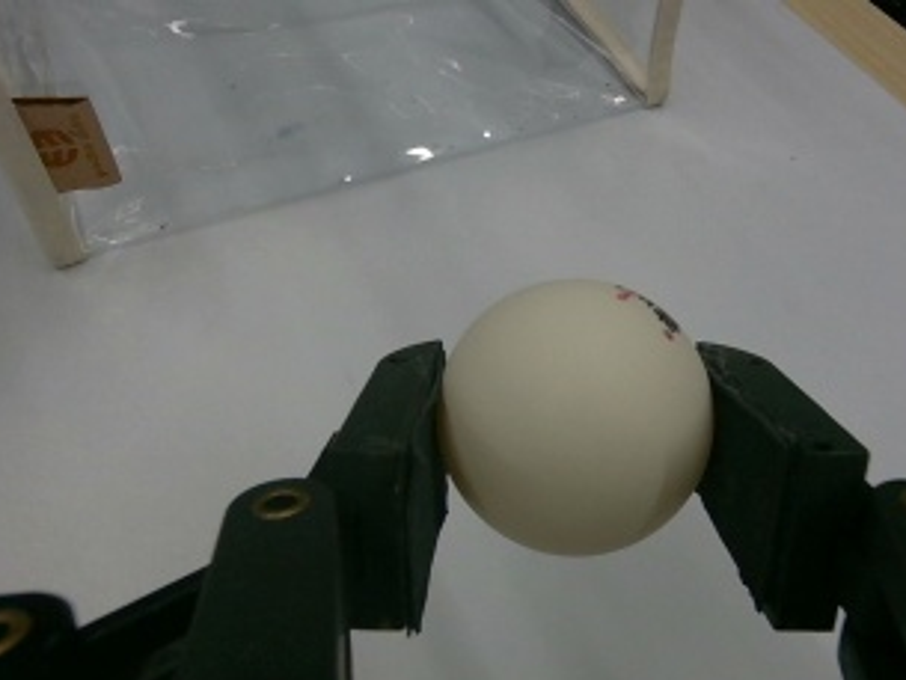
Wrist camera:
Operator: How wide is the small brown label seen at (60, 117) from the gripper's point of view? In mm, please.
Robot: 18 mm
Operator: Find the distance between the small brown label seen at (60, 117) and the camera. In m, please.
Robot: 0.174 m
